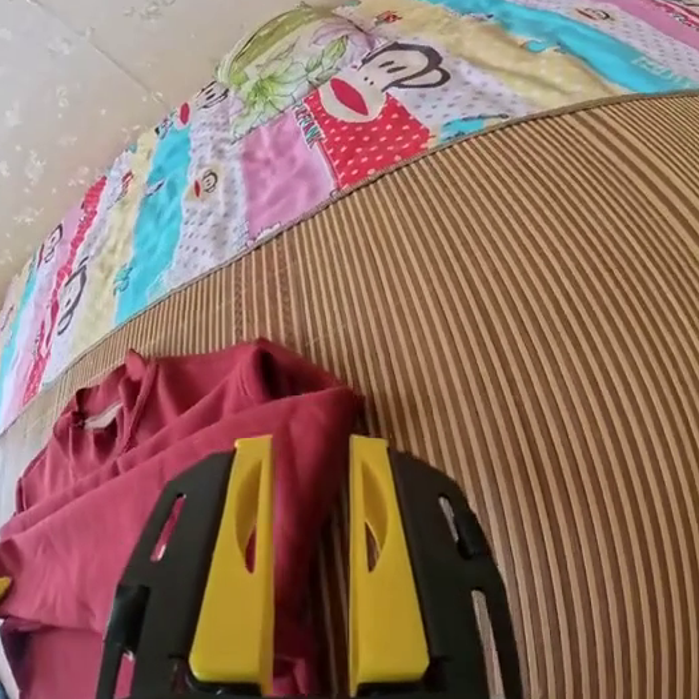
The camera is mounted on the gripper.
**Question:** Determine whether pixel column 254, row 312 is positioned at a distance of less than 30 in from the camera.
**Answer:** Yep

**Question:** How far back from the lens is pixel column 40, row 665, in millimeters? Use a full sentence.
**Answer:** The camera is separated from pixel column 40, row 665 by 205 mm.

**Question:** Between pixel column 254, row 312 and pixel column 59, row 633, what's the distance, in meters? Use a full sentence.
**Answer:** In the real scene, pixel column 254, row 312 and pixel column 59, row 633 are separated by 0.37 m, point to point.

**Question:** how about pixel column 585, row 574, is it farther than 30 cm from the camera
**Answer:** Nope

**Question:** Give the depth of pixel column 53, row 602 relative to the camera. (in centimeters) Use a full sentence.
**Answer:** Pixel column 53, row 602 sits 21 cm from the camera.

